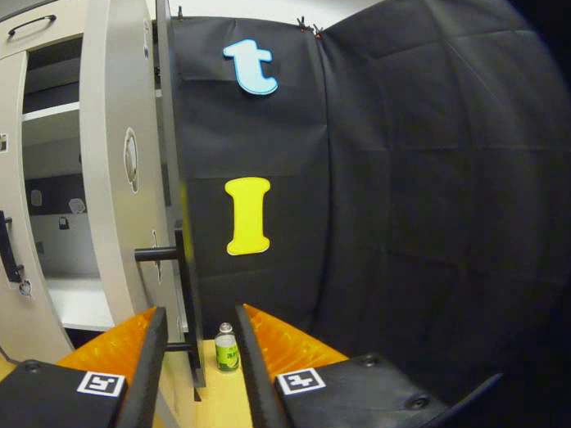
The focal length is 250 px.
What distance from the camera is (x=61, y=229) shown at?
42.0 cm

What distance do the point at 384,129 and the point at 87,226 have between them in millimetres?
839

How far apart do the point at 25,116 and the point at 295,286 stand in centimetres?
87.7

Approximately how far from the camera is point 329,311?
0.80 metres

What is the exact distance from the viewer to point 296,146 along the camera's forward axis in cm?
72.1

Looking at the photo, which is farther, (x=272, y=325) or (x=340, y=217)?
(x=340, y=217)

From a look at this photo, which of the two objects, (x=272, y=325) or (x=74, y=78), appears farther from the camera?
(x=74, y=78)

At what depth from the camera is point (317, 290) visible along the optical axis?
850mm

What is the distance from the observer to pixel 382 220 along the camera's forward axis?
0.66 meters

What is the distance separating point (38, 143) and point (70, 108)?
0.28 meters

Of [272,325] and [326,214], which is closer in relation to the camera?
[272,325]

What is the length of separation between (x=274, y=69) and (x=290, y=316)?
94.3 centimetres

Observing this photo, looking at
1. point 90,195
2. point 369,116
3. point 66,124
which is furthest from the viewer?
point 369,116

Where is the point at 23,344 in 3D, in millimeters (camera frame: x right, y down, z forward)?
(-455, 326, 185)

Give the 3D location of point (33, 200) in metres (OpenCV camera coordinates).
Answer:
(-0.596, -0.033, 0.364)

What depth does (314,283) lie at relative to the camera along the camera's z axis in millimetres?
838

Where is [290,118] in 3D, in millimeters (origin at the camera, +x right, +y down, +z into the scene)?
(34, -322, 703)

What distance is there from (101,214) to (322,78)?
2.750ft

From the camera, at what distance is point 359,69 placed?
60.0 centimetres

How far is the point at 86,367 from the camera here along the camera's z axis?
5.2cm

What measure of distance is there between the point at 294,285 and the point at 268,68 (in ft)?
2.62

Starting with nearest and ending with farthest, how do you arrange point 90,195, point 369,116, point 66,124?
point 90,195
point 66,124
point 369,116

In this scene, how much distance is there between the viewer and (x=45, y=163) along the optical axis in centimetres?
36.6
